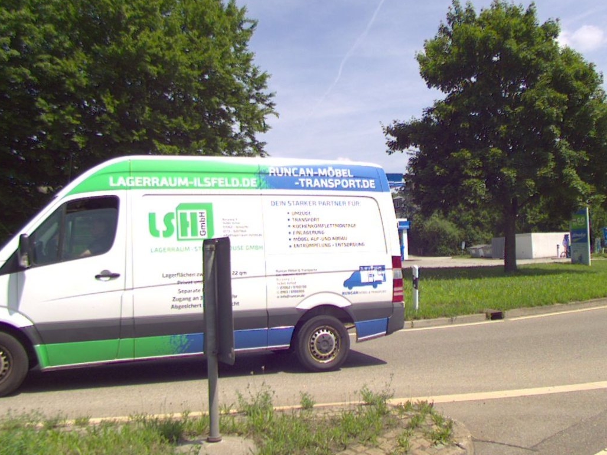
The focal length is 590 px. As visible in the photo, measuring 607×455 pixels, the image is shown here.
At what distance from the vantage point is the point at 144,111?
16.5m

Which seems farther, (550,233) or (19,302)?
(550,233)

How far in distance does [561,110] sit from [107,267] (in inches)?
820

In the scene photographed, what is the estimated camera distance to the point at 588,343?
8.93 m

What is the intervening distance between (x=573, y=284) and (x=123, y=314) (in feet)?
47.6

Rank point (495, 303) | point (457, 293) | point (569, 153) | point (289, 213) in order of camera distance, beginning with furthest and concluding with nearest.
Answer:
1. point (569, 153)
2. point (457, 293)
3. point (495, 303)
4. point (289, 213)

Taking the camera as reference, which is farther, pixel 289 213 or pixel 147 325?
pixel 289 213

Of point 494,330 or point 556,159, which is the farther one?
point 556,159

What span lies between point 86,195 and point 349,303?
333cm

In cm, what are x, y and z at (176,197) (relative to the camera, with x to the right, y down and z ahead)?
(-147, -33, 686)

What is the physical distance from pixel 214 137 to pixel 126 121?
478 centimetres

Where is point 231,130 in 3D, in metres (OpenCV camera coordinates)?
(-2.73, -3.55, 22.52)

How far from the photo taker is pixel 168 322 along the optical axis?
21.5ft

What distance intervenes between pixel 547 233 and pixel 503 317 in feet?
151

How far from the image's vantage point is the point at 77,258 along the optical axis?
20.6 ft

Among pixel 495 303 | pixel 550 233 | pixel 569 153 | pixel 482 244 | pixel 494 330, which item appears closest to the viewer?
pixel 494 330

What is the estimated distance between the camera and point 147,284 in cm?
646

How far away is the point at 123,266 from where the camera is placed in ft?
21.4

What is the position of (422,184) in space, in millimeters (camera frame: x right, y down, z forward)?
(5256, -1833, 25759)

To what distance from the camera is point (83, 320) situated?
634 centimetres

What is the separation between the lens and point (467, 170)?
23.4m

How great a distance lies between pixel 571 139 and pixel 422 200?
709 cm

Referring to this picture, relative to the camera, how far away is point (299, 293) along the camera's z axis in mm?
7081
